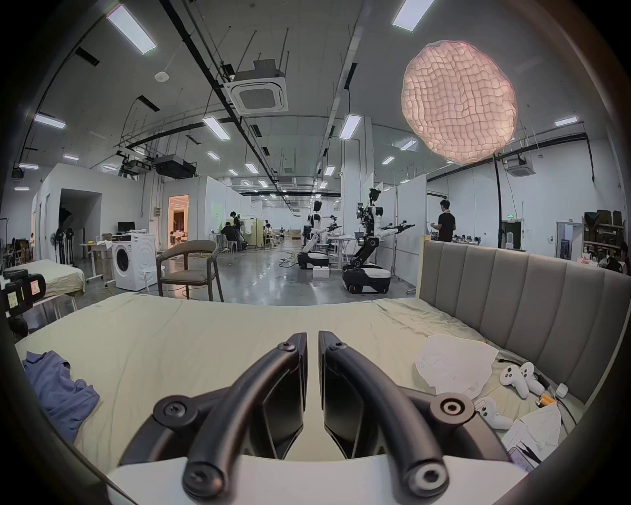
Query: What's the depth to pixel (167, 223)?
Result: Approximately 6.07 m
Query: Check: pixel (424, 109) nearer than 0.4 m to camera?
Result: No
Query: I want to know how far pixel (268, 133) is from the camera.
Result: Approximately 6.24 m
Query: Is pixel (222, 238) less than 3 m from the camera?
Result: No
